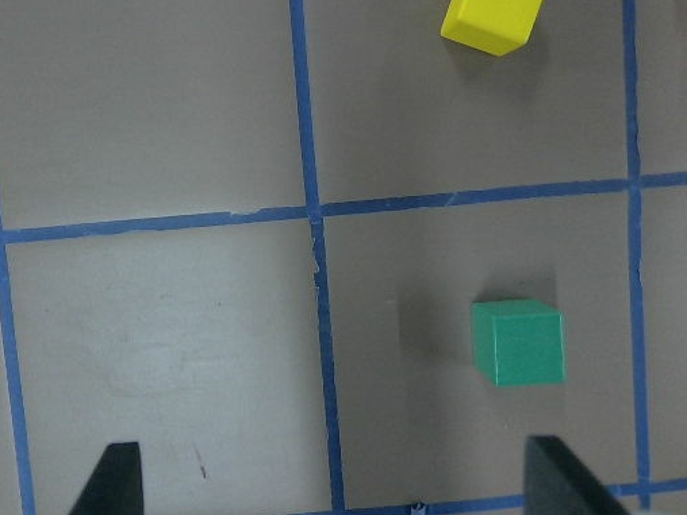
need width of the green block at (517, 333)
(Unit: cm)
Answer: about 6.3 centimeters
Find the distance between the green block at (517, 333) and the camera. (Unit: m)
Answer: about 0.431 meters
